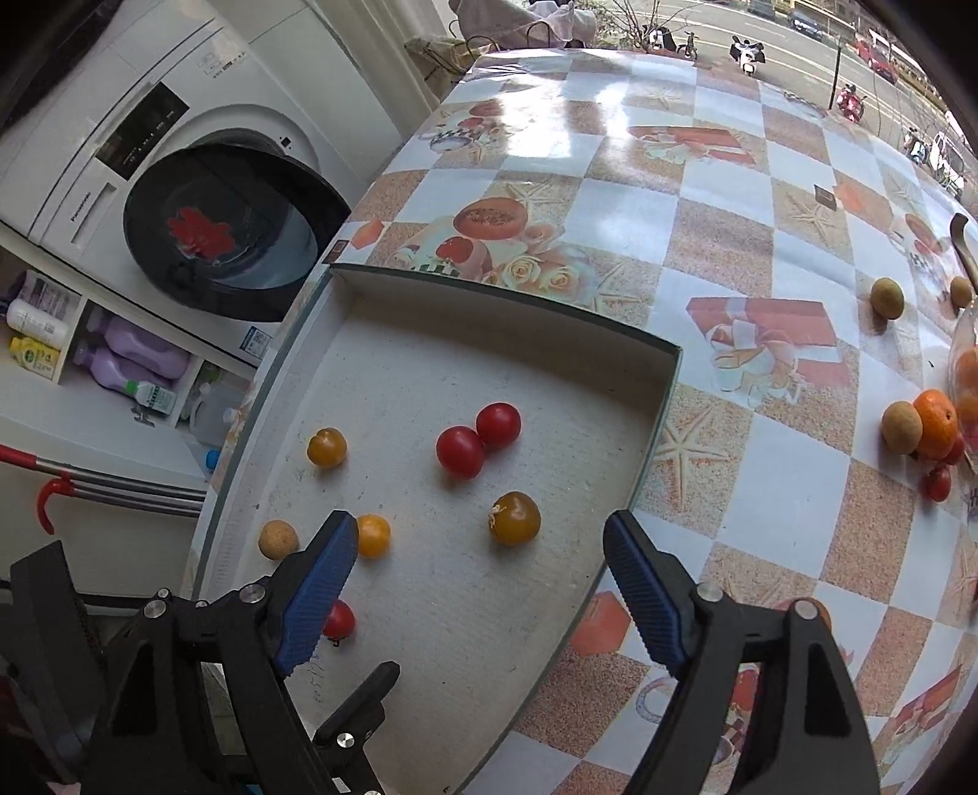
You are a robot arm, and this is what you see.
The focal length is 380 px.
[request] width of the red tomato at (459, 451), in cm? Number only.
[reply] 2.4
